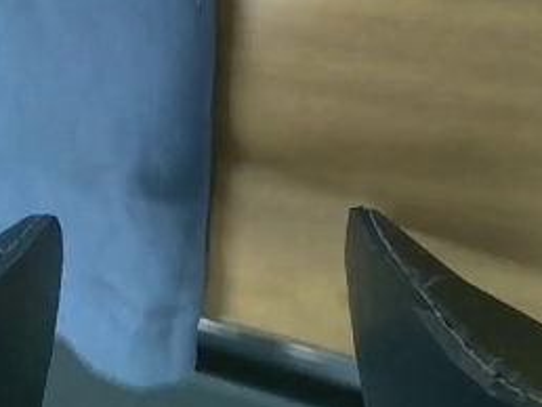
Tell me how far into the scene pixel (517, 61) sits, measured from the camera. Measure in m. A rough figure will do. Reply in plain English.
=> Estimated at 0.13 m.
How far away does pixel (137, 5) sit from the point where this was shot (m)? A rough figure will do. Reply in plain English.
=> Maybe 0.14 m.
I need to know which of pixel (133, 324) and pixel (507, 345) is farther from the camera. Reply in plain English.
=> Pixel (133, 324) is more distant.
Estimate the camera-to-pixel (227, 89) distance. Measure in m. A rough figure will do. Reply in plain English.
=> Somewhere near 0.15 m.
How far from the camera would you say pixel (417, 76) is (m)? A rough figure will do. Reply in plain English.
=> It's 0.14 m away.
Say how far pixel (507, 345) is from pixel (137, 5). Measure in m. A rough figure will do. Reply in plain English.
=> Straight line: 0.09 m.
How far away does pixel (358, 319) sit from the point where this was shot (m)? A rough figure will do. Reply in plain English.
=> Roughly 0.14 m from the viewpoint.
